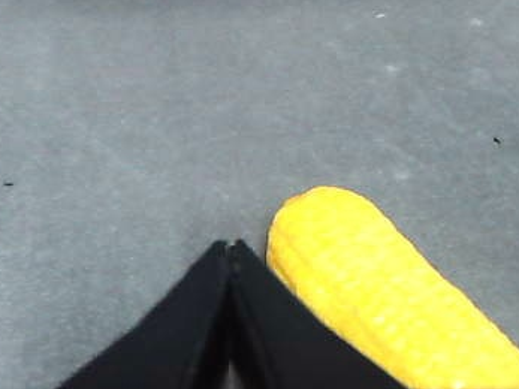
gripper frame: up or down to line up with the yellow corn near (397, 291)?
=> down
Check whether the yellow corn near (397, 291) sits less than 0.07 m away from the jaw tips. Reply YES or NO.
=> NO
